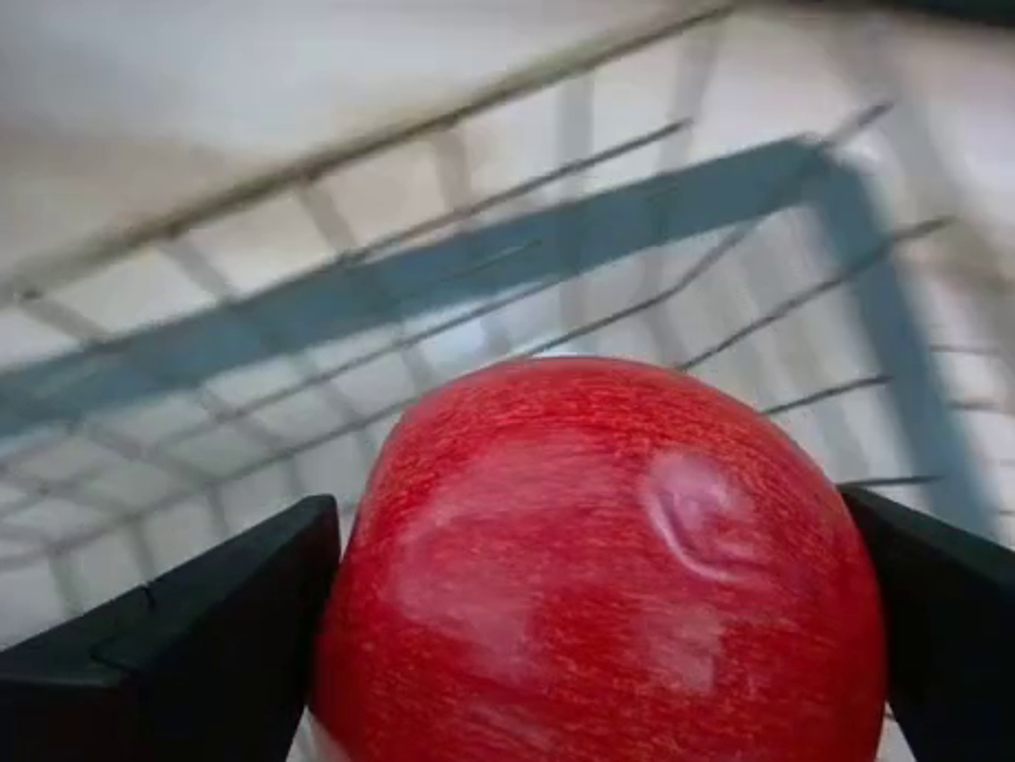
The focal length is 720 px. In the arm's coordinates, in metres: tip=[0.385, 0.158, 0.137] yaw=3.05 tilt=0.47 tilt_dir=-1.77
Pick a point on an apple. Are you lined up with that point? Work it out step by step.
Apple: pixel (599, 578)
Going straight down, the gripper lands at: (578, 527)
Gap right in the picture ≈ -0.003 m
Gap up in the picture ≈ -0.003 m
Picture right, in the arm's axes = (cos(yaw), sin(yaw)) = (cos(3.05), sin(3.05)) = (-0.996, 0.091)
Picture up, in the arm's axes = (-sin(yaw), cos(yaw)) = (-0.091, -0.996)
Move = gap right × picture right + gap up × picture up = -0.003 × (-0.996, 0.091) + (-0.003) × (-0.091, -0.996) = (0.003, 0.003) m
Goal = tip + move = (0.385, 0.158) + (0.003, 0.003) = (0.388, 0.161) m
Length of the move = √(0.003² + 0.003²) = 0.004 m
Lined up (within 0.02 m)? 0.004 < 0.02, so yes
